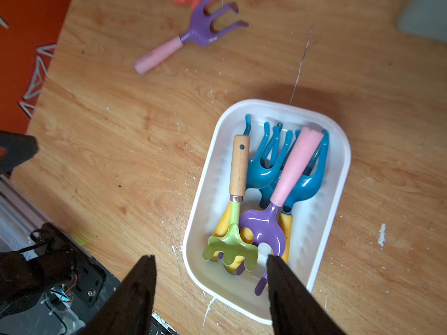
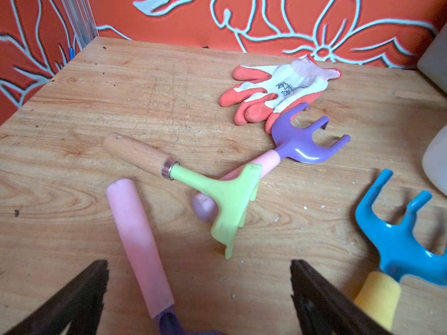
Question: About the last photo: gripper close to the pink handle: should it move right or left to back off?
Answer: right

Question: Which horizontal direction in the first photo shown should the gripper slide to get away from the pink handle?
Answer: right

